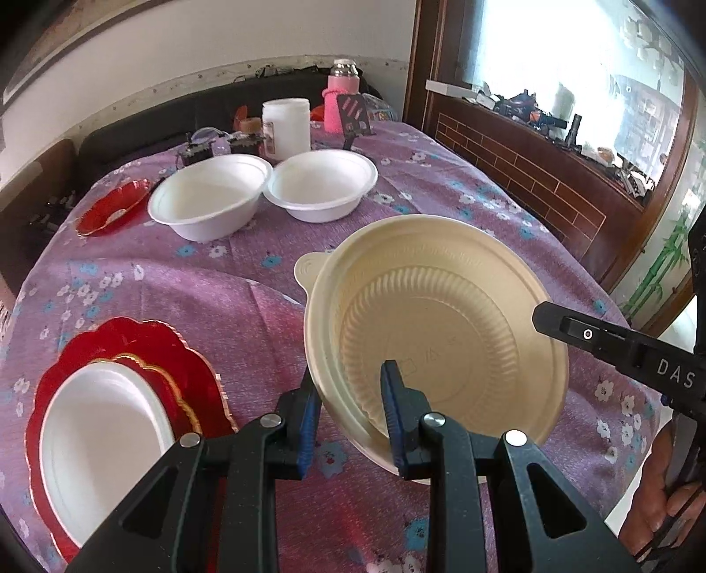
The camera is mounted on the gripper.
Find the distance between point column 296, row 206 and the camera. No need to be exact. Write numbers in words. twenty-six centimetres
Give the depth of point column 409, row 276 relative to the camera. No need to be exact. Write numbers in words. seventeen centimetres
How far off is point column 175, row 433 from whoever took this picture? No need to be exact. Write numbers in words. eleven centimetres
